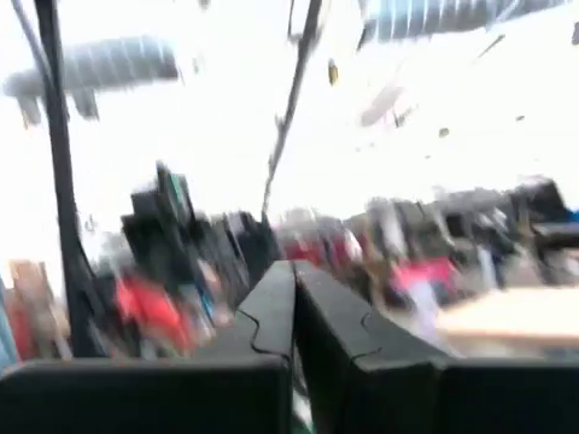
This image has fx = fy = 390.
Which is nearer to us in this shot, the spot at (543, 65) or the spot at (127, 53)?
spot at (127, 53)
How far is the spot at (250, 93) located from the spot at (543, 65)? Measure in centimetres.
309
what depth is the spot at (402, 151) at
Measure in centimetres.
506
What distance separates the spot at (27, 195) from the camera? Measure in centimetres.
329
